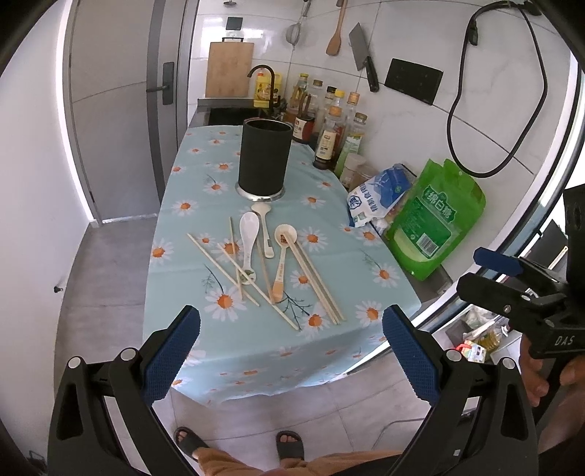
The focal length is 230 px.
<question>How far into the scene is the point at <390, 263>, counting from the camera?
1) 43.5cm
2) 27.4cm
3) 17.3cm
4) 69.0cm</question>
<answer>1) 43.5cm</answer>
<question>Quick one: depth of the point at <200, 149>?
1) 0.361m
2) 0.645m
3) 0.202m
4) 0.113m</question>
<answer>2) 0.645m</answer>
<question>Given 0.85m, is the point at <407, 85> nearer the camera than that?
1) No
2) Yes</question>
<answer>2) Yes</answer>
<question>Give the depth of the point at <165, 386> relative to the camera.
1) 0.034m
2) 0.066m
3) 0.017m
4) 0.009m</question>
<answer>2) 0.066m</answer>
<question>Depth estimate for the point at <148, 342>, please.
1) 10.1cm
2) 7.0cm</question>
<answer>2) 7.0cm</answer>
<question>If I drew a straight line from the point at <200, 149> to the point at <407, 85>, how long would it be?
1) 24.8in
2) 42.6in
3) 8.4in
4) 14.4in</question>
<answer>1) 24.8in</answer>
